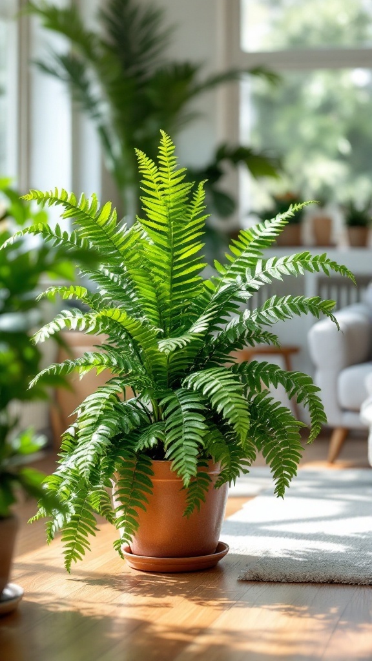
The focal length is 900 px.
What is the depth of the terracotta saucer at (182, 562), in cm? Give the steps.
Endpoints: (123, 556), (228, 551)
True size ≈ 28.5 cm
Size in pixels = √((228 − 123)² + (556 − 551)²) = 105 px
Depth = focal length × true size / size in pixels = 900 × 28.5 / 105 = 244.3 cm
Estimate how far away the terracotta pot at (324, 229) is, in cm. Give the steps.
Endpoints: (321, 215), (323, 246)
True size ≈ 19.5 cm
Size in pixels = √((323 − 321)² + (246 − 215)²) = 31 px
Depth = focal length × true size / size in pixels = 900 × 19.5 / 31 = 566.1 cm
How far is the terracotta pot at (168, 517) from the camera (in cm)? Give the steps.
Endpoints: (136, 509), (225, 508)
True size ≈ 23.8 cm
Size in pixels = √((225 − 136)² + (509 − 508)²) = 89 px
Depth = focal length × true size / size in pixels = 900 × 23.8 / 89 = 240.7 cm
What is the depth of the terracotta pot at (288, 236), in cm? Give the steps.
Endpoints: (276, 238), (301, 238)
True size ≈ 15.3 cm
Size in pixels = 301 − 276 = 25 px
Depth = focal length × true size / size in pixels = 900 × 15.3 / 25 = 550.8 cm
